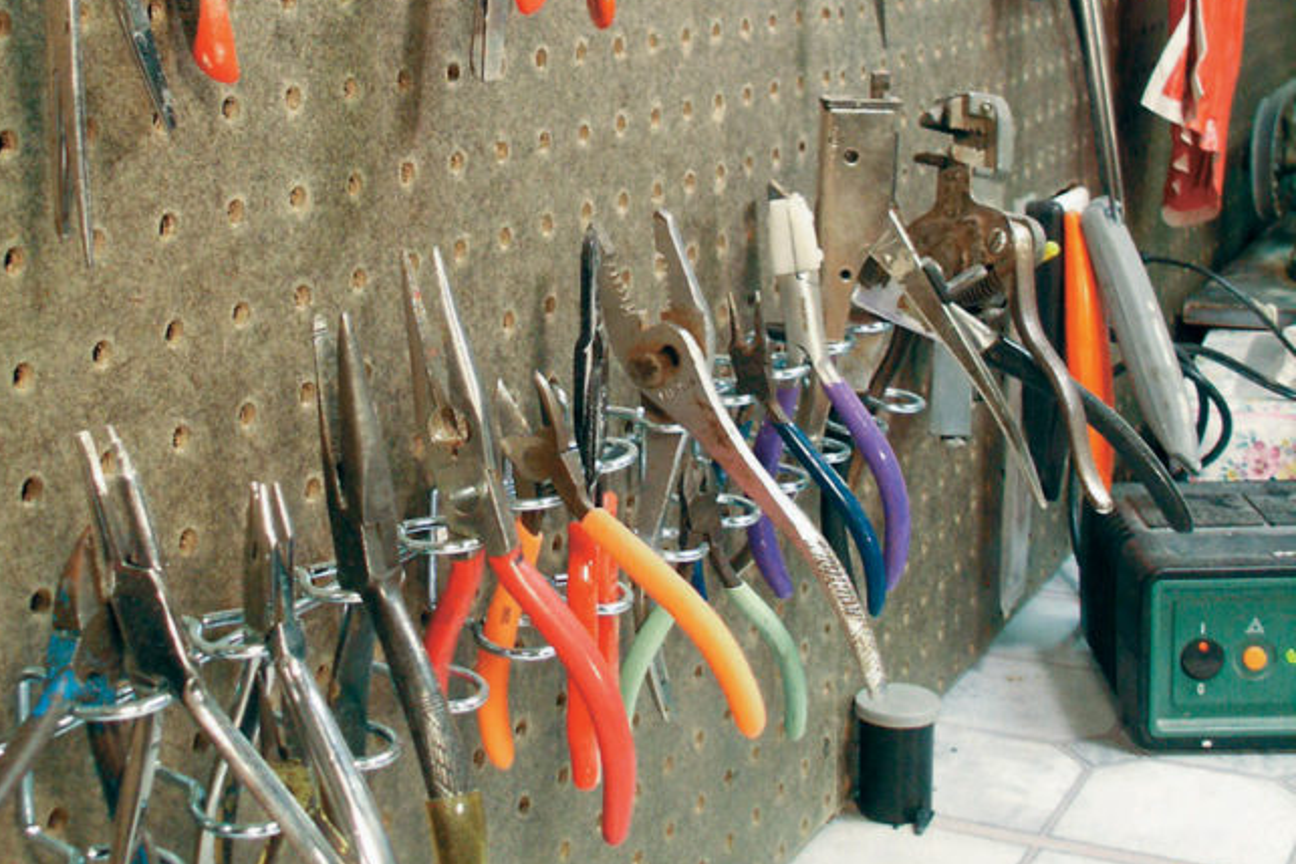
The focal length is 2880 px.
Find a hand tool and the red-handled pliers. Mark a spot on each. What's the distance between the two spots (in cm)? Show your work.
Hand tool: at (408, 657), depth ≈ 70.0 cm
Red-handled pliers: at (500, 548), depth ≈ 71.1 cm
Offset in the image plane ≈ 3.4 cm
Depth offset = 71.1 - 70.0 = 1.1 cm
Total distance = √(offset in the image plane² + depth offset²) = √(3.4² + 1.1²) = 3.6 cm
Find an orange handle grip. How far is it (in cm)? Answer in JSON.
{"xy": [1087, 333], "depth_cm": 109.6}
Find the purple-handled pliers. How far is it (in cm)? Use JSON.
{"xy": [827, 375], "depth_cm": 88.7}
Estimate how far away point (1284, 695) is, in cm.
106.3
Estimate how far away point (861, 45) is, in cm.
103.5
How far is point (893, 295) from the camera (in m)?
0.948
